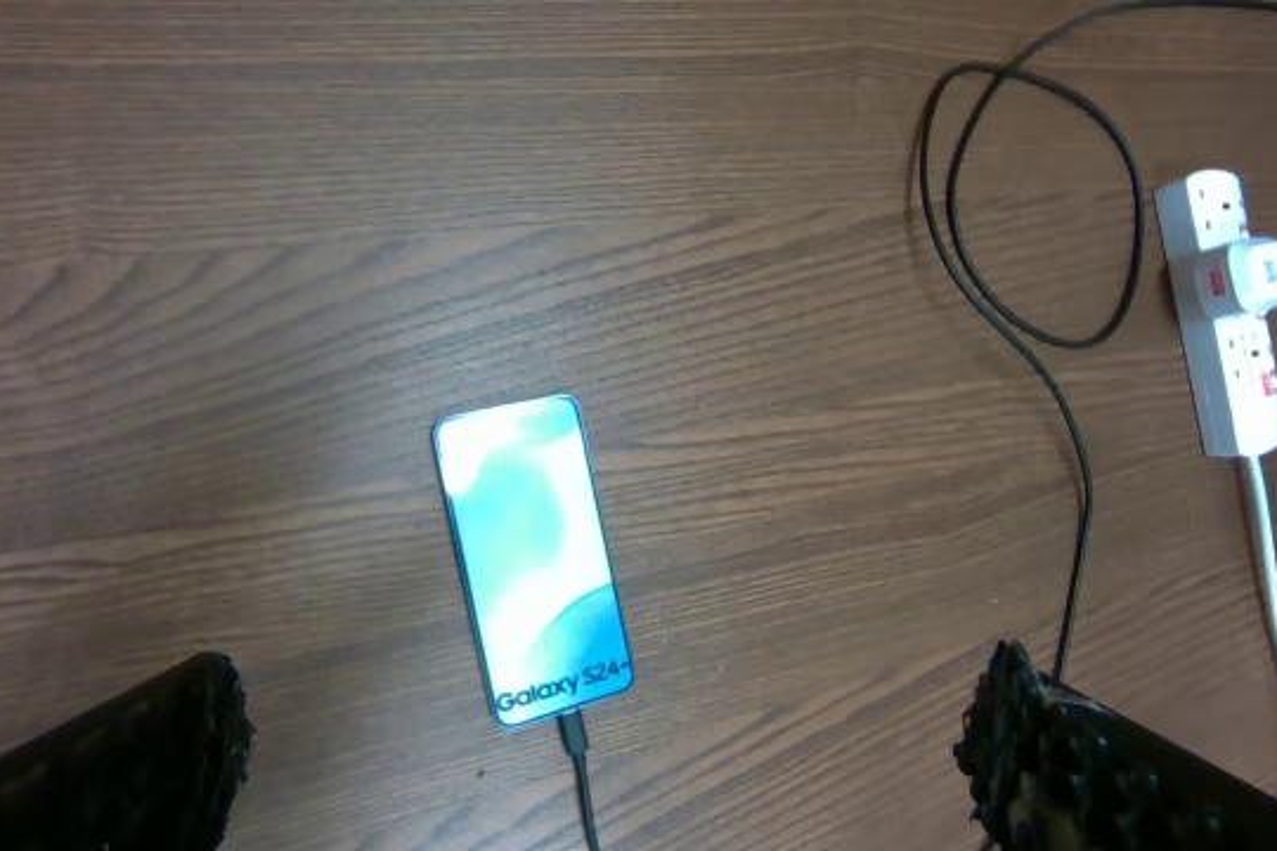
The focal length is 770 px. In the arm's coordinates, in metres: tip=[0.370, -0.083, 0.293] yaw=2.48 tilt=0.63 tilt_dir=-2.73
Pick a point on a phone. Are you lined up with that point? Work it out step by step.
Phone: pixel (511, 447)
Spot straight below the gripper: (414, 543)
Error right in the picture ≈ 0.046 m
Error up in the picture ≈ 0.048 m
Picture right, in the arm's axes = (cos(yaw), sin(yaw)) = (cos(2.48), sin(2.48)) = (-0.789, 0.614)
Picture up, in the arm's axes = (-sin(yaw), cos(yaw)) = (-0.614, -0.789)
Move = error right × picture right + error up × picture up = 0.046 × (-0.789, 0.614) + 0.048 × (-0.614, -0.789) = (-0.066, -0.010) m
Target = tip + move = (0.370, -0.083) + (-0.066, -0.010) = (0.304, -0.093) m
Length of the move = √((-0.066)² + (-0.010)²) = 0.067 m
Lined up (within 0.02 m)? 0.067 ≥ 0.02, so no
